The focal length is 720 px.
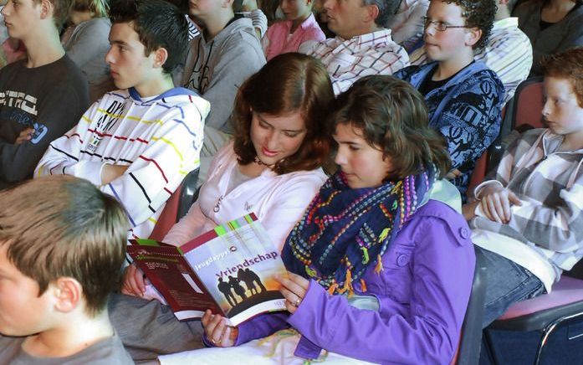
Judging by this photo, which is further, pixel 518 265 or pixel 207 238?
pixel 518 265

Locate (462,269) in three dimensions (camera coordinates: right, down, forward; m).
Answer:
(0.36, 0.18, 1.49)

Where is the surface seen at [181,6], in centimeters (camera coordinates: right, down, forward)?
(-60, -96, 389)

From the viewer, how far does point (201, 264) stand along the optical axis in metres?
1.49

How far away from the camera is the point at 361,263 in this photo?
1.59 metres

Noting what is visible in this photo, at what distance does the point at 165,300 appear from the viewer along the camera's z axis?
184 centimetres

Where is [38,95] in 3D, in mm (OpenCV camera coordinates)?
(-987, -342, 2799)

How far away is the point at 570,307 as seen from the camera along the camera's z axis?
6.84 ft

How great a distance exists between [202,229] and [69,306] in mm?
803

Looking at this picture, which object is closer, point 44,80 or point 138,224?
point 138,224

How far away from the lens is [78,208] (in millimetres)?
1260

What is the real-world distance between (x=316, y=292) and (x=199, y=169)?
1.07m

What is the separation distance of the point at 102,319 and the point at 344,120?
716 millimetres

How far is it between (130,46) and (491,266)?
4.52 feet

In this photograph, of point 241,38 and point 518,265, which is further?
point 241,38

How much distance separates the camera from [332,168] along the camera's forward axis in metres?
1.87

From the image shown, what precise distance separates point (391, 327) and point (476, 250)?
0.26 meters

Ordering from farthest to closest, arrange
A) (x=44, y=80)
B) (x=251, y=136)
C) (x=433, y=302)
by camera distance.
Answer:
(x=44, y=80) → (x=251, y=136) → (x=433, y=302)

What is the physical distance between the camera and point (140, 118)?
2.33 meters

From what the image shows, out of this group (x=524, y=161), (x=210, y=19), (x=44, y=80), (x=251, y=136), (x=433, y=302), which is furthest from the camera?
(x=210, y=19)

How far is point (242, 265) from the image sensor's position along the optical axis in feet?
4.91

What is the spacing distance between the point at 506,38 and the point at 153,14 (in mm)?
1400

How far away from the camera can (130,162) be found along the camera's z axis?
226cm
